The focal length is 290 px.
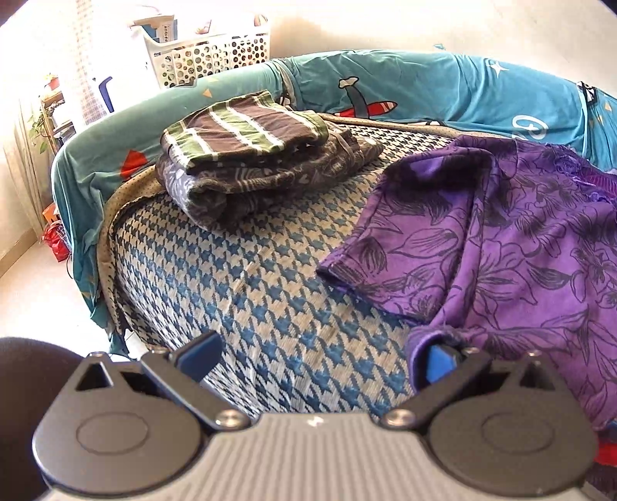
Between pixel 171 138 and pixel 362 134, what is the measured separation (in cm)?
34.3

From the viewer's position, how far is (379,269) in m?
0.238

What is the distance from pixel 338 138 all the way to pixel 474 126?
32.0 cm

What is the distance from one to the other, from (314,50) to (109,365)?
0.838 m

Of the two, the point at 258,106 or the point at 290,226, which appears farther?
the point at 258,106

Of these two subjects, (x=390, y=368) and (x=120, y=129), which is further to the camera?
(x=120, y=129)

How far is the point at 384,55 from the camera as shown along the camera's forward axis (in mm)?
494

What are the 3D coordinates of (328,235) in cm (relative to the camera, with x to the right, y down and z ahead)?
(1.4, -3.1, 28.8)

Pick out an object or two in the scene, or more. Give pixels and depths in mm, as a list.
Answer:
- white perforated plastic laundry basket (216, 53): 502 mm
- brown-and-green striped garment (242, 127): 335 mm

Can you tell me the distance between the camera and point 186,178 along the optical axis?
262 mm

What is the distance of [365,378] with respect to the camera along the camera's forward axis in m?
0.186

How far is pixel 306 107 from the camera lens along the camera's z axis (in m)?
0.646

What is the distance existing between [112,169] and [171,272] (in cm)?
23.5

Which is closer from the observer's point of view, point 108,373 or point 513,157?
point 108,373

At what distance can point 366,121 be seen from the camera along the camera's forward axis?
0.544 m

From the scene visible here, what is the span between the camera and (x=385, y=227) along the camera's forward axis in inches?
10.74

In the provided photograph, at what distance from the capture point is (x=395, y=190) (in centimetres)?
32.2

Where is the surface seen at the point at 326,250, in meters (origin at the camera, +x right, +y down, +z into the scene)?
(0.011, -0.015, 0.270)
